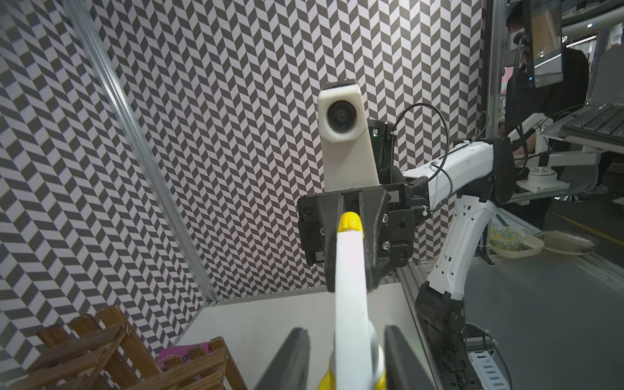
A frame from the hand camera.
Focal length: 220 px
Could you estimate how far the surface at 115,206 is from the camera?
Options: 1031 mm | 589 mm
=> 589 mm
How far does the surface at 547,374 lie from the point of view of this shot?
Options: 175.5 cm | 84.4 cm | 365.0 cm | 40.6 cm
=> 40.6 cm
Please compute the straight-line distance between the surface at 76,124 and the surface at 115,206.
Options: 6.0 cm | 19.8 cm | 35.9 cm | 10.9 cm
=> 19.8 cm
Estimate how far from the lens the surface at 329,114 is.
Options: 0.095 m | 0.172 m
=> 0.172 m
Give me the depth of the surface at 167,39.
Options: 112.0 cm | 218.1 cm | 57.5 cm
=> 57.5 cm
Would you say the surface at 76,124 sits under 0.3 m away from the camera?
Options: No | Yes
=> No
